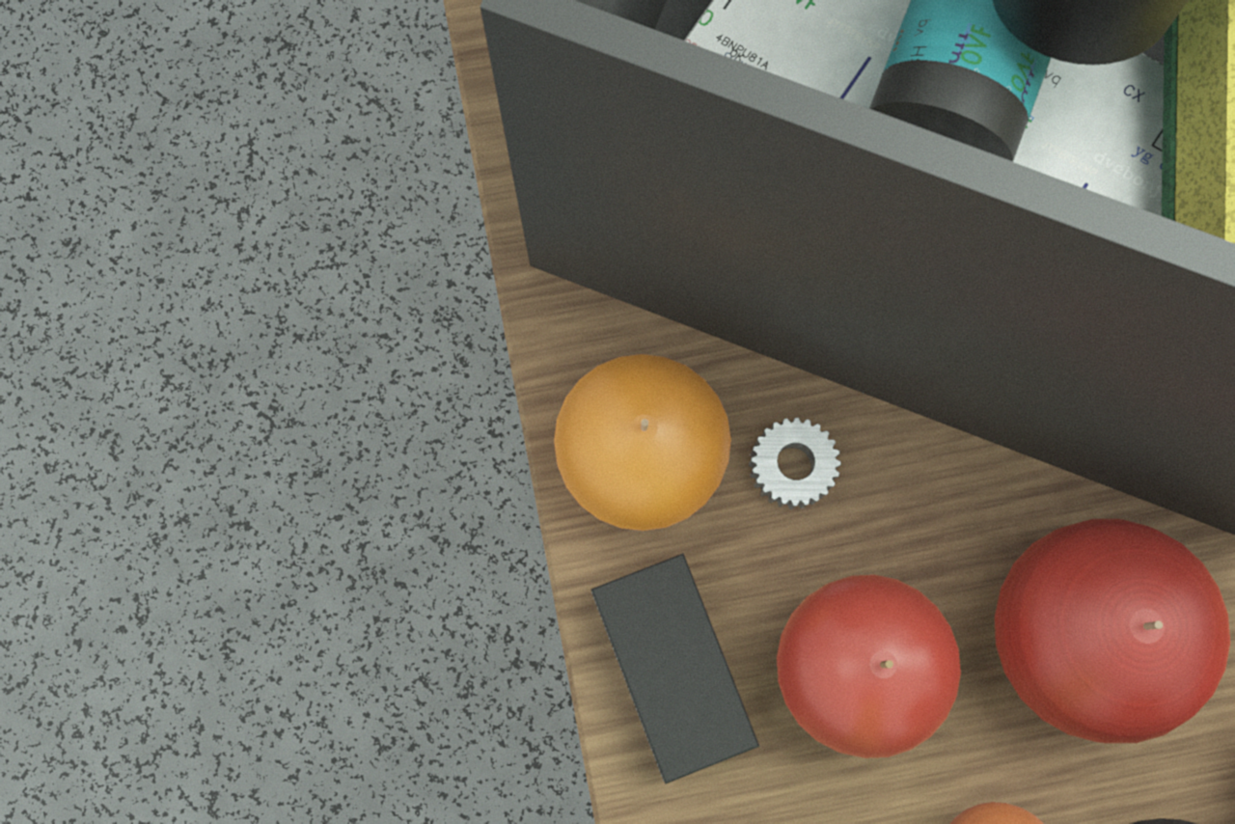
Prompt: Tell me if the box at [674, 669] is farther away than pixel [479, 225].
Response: no

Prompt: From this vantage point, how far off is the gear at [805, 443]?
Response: The camera is 53.6 cm from the gear at [805, 443].

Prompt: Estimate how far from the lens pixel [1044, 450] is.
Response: Approximately 53.2 cm.

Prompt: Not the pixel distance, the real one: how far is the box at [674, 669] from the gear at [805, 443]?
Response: Around 9.8 cm, point to point.

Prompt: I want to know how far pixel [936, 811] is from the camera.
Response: Pixel [936, 811] sits about 52.4 cm away.

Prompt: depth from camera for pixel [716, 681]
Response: Depth: 51.1 cm.

